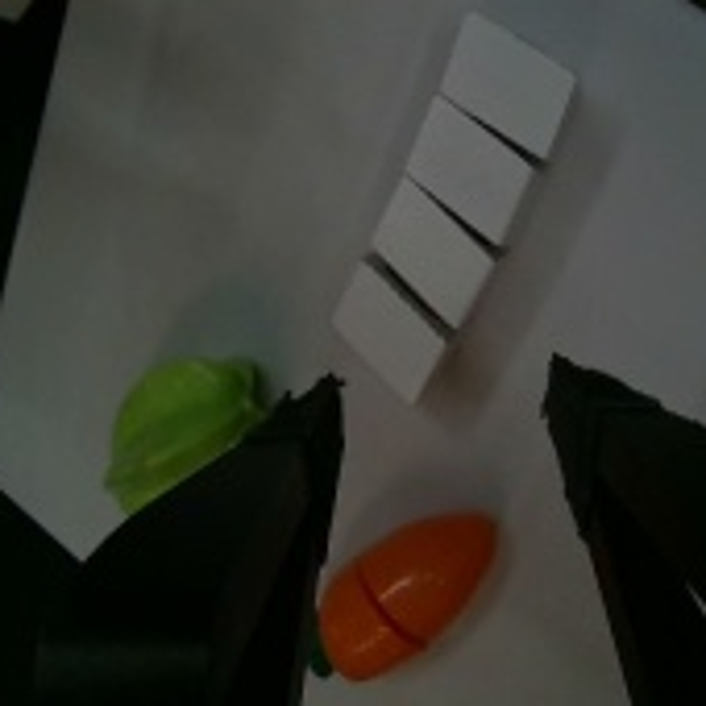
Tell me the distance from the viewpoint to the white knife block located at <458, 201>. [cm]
Relative to the camera, the white knife block located at <458, 201> sits at a depth of 20.1 cm.

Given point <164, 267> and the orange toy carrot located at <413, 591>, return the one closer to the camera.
Of point <164, 267> and the orange toy carrot located at <413, 591>, nearest the camera position is the orange toy carrot located at <413, 591>.

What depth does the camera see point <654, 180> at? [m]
In this image, the depth of point <654, 180> is roughly 0.212 m.

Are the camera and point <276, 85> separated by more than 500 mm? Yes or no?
no

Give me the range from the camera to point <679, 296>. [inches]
In this image, the depth of point <679, 296> is roughly 8.4 in.

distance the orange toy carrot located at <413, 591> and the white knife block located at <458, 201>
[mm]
As the crow flies, the orange toy carrot located at <413, 591> to the white knife block located at <458, 201> is 107 mm.

